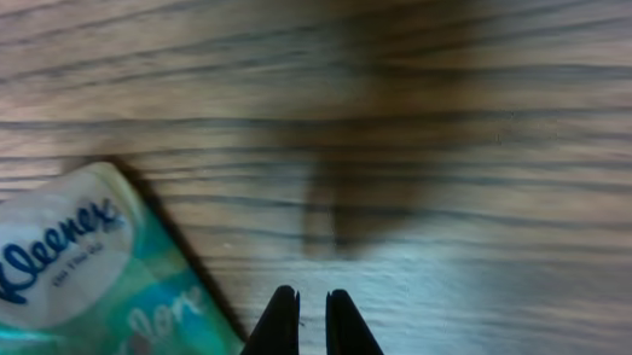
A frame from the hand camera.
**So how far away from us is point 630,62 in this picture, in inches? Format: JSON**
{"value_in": 3.0}

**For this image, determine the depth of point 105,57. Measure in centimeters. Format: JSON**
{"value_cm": 9.5}

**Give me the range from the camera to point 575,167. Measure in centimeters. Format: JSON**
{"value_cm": 8.7}

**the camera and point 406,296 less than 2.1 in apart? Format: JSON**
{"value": false}

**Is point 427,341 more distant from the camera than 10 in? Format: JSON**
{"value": false}

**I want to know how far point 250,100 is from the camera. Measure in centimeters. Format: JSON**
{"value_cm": 9.3}

